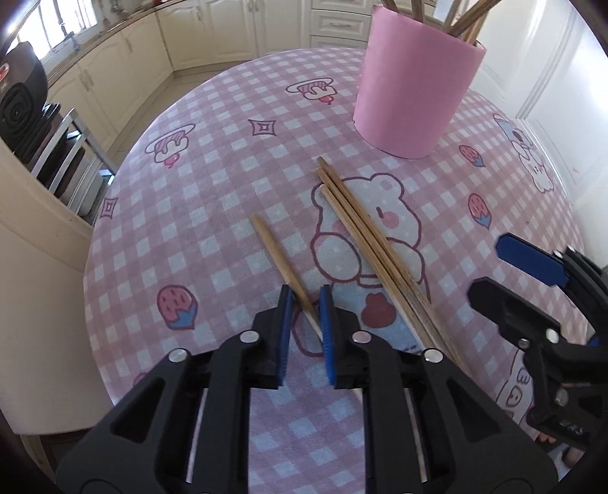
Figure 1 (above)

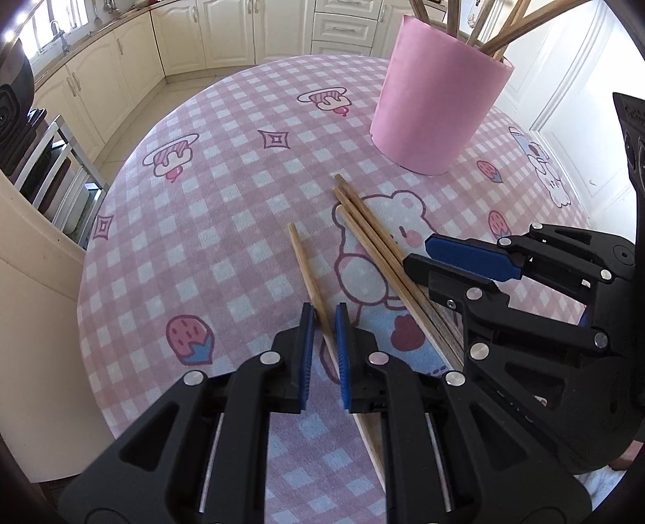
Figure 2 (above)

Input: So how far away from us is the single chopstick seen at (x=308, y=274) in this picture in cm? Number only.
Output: 13.3
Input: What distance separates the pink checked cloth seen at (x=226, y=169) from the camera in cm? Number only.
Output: 16.1
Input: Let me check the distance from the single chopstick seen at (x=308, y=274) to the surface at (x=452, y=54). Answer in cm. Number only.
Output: 14.8
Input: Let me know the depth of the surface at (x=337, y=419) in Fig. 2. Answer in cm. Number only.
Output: 10.3
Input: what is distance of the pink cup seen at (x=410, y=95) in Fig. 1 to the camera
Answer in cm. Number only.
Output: 12.0
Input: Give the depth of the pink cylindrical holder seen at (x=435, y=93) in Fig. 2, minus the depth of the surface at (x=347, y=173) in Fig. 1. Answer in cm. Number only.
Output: -4.5
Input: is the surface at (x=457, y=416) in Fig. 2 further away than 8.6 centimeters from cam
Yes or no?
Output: no
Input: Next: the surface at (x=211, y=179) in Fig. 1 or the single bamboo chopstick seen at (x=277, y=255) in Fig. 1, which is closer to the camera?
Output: single bamboo chopstick seen at (x=277, y=255) in Fig. 1
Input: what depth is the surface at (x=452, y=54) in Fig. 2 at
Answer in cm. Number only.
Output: 8.9
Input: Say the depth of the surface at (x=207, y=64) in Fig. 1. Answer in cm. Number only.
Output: 144.1
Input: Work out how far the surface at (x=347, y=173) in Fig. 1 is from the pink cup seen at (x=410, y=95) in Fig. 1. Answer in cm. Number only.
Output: 7.2
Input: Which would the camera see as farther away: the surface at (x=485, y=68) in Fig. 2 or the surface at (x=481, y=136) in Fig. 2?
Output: surface at (x=481, y=136) in Fig. 2
